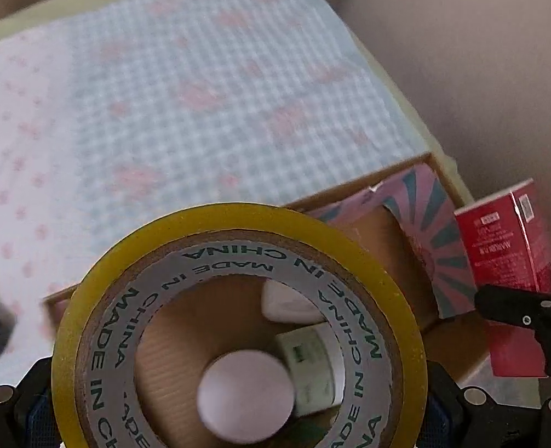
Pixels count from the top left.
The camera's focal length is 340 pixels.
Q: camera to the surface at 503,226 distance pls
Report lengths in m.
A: 0.174
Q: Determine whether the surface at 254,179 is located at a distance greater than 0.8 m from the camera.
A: no
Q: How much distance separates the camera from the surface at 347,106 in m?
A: 0.383
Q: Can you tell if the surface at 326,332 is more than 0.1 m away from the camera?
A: yes
